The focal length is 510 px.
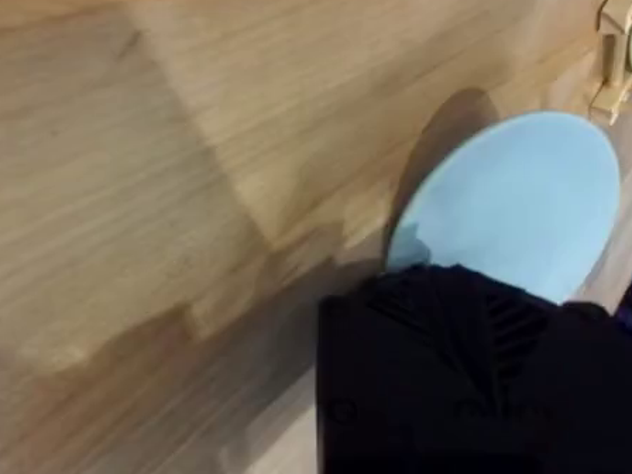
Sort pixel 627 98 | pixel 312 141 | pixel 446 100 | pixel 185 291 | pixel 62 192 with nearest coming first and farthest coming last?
pixel 62 192, pixel 185 291, pixel 312 141, pixel 446 100, pixel 627 98

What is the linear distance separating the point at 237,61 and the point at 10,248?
62 millimetres

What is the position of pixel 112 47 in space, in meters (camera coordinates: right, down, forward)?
(-0.038, -0.035, 0.095)

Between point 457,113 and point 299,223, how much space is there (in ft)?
0.319

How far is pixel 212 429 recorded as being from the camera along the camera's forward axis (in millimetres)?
149

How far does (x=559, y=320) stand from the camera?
15.6cm

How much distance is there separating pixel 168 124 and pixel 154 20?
0.067ft

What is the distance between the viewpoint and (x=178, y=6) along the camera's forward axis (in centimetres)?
10.3

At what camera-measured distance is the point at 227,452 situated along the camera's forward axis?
6.19 inches

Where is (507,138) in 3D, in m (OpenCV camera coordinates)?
(0.069, -0.036, 0.188)

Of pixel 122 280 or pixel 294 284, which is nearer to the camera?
pixel 122 280

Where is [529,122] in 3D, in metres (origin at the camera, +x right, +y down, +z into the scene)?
(0.077, -0.041, 0.186)

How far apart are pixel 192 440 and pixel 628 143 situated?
20.46 inches

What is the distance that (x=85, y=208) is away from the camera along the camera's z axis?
0.326 ft

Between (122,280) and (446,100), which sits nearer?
(122,280)

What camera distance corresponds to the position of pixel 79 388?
110 mm

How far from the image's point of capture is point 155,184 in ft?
0.362

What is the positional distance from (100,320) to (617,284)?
2.601ft

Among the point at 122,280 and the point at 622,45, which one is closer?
the point at 122,280

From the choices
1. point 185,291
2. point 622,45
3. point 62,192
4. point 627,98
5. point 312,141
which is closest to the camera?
point 62,192

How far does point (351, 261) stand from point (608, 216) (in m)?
0.113

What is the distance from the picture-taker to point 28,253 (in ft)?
0.308

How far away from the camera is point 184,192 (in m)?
0.117
